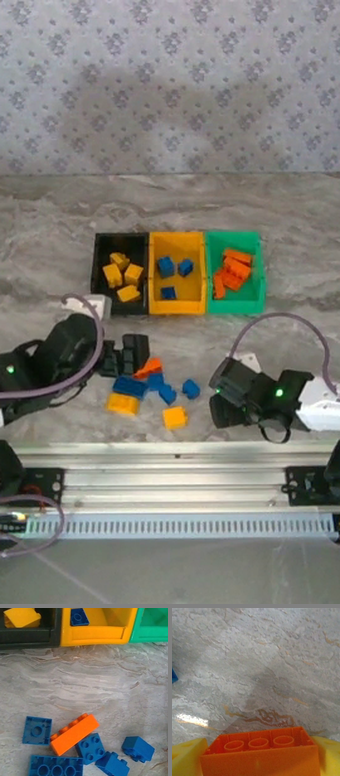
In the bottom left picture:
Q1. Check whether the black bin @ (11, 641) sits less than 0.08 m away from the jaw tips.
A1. no

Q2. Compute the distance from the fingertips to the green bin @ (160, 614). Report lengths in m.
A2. about 0.361 m

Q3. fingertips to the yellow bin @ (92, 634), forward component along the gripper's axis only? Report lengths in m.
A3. about 0.201 m

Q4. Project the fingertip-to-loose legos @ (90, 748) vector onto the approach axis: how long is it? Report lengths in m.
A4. about 0.099 m

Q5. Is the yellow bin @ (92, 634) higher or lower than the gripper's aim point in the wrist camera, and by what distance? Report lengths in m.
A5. up 0.011 m

